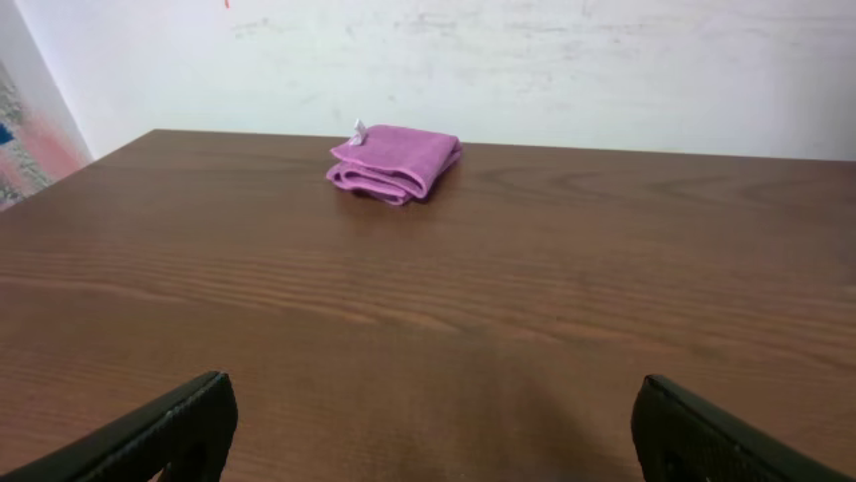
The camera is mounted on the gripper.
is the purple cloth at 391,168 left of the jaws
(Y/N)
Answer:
Y
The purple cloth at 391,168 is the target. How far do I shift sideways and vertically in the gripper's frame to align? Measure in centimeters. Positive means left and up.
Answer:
[+4.2, -5.8]
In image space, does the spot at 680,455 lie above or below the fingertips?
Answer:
below
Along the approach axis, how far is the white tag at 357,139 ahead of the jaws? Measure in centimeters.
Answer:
43.0
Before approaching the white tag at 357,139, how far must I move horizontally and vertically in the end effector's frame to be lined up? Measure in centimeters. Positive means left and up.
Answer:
[+8.6, -4.3]
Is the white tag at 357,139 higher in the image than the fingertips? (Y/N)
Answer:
Y
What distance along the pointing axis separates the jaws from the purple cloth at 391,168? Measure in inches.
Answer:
14.5
